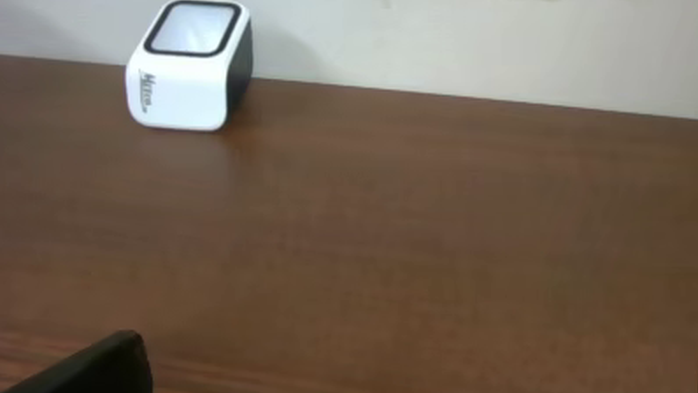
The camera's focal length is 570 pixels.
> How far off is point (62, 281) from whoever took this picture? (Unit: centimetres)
~37.3 cm
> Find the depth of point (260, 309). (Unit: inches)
~13.8 in
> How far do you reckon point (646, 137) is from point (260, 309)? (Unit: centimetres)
~41.6 cm
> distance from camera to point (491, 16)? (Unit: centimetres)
~56.1 cm
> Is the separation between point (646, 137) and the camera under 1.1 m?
Yes
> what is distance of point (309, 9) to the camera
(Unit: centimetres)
~60.0 cm
